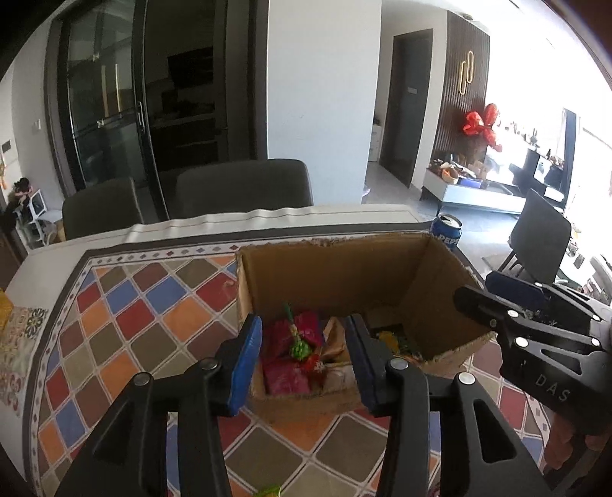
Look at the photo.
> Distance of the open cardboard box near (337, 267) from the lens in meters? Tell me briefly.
0.26 m or so.
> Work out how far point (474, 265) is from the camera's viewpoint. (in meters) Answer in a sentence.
The camera is 1.58 m from point (474, 265).
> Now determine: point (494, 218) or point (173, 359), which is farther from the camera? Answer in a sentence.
Point (494, 218) lies farther out.
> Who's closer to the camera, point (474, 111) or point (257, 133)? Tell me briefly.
point (257, 133)
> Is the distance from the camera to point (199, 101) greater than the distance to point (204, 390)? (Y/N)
Y
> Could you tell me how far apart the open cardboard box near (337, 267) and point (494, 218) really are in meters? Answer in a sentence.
It comes to 3.20 m.
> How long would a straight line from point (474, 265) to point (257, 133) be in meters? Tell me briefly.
Around 1.87 m.
